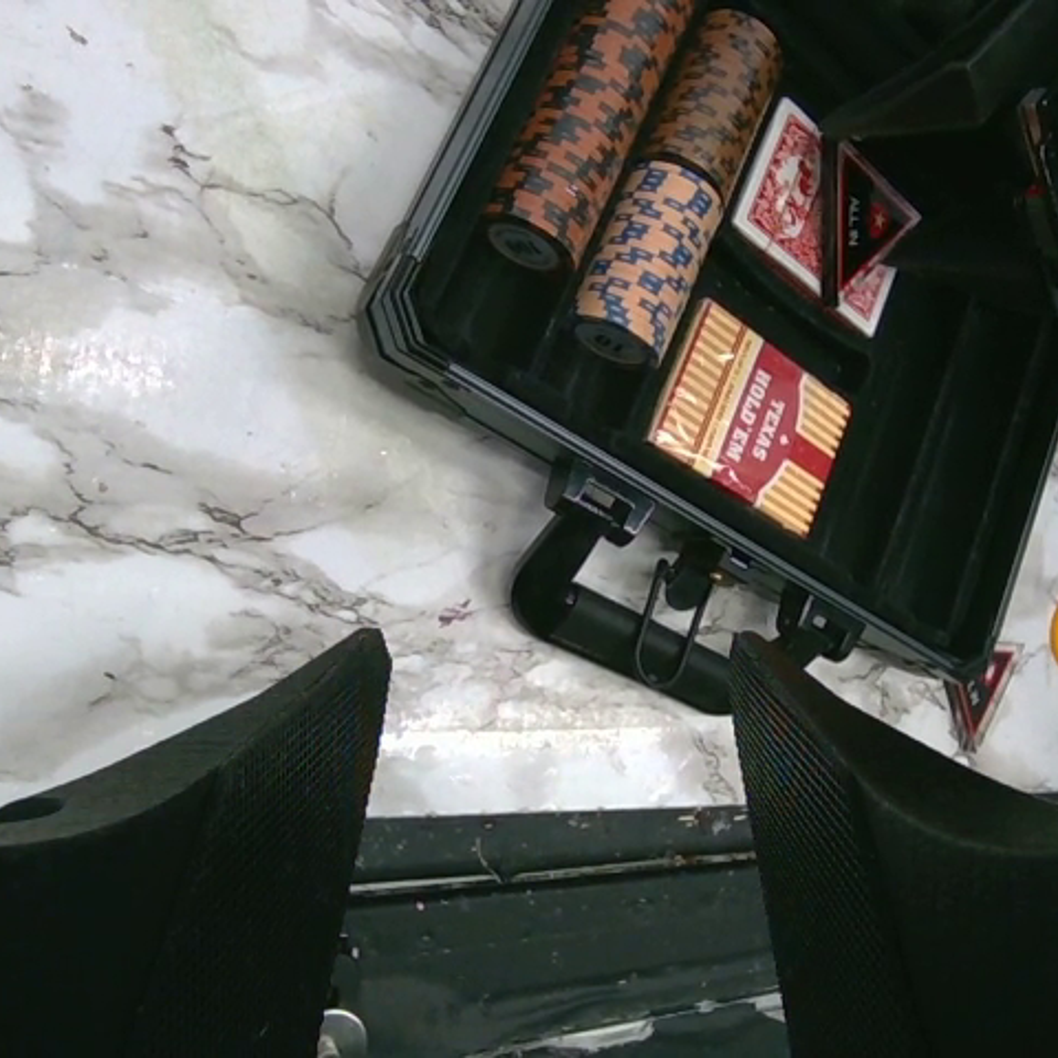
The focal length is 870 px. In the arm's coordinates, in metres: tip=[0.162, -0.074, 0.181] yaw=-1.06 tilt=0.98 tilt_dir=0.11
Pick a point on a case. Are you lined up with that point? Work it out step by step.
Case: pixel (957, 391)
Spot straight below the gripper: (321, 590)
Gap right in the image ≈ 0.319 m
Gap up in the image ≈ 0.093 m
Image right, in the arm's axes = (cos(yaw), sin(yaw)) = (cos(-1.06), sin(-1.06)) = (0.489, -0.872)
Image up, in the arm's axes = (-sin(yaw), cos(yaw)) = (0.872, 0.489)
Move = gap right × image right + gap up × image up = 0.319 × (0.489, -0.872) + 0.093 × (0.872, 0.489) = (0.237, -0.233) m
Target = tip + move = (0.162, -0.074) + (0.237, -0.233) = (0.399, -0.307) m
Length of the move = √(0.237² + (-0.233)²) = 0.332 m
Lined up (within 0.02 m)? 0.332 ≥ 0.02, so no
